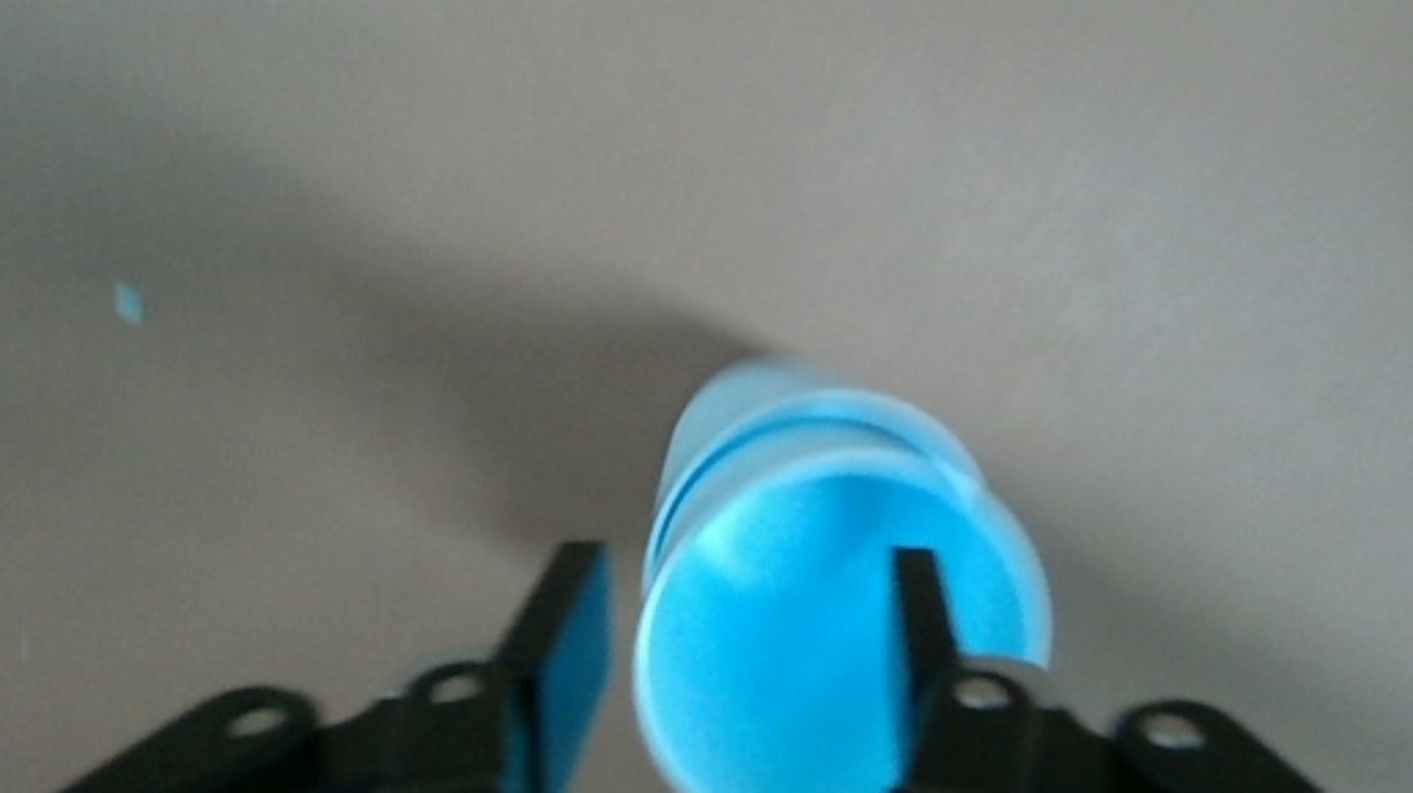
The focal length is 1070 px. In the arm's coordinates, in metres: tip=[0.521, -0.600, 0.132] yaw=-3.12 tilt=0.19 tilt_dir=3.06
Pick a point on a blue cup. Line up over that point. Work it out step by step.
Blue cup: pixel (733, 577)
Spot straight below the gripper: (691, 440)
Offset right in the image ≈ 0.007 m
Offset up in the image ≈ -0.026 m
Image right, in the arm's axes = (cos(yaw), sin(yaw)) = (cos(-3.12), sin(-3.12)) = (-1.000, -0.022)
Image up, in the arm's axes = (-sin(yaw), cos(yaw)) = (0.022, -1.000)
Move = offset right · image right + offset up · image up = 0.007 · (-1.000, -0.022) + (-0.026) · (0.022, -1.000) = (-0.008, 0.026) m
New position = tip + move = (0.521, -0.600) + (-0.008, 0.026) = (0.513, -0.574) m
Length of the move = √((-0.008)² + 0.026²) = 0.027 m
Lined up before moving (within 0.02 m)? 0.027 ≥ 0.02, so no
